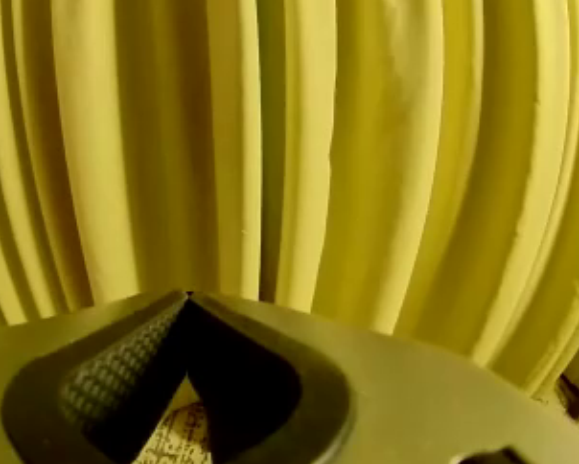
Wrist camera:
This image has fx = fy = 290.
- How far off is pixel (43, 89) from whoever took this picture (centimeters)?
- Roughly 41.9 cm.
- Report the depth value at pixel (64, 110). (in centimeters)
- It's roughly 40.4 cm from the lens.
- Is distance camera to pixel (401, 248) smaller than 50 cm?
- No.
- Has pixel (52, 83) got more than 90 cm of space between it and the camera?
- No.
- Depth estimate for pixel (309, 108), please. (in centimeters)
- It's roughly 44.7 cm from the lens.
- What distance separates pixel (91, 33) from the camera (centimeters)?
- Its depth is about 33.5 cm.
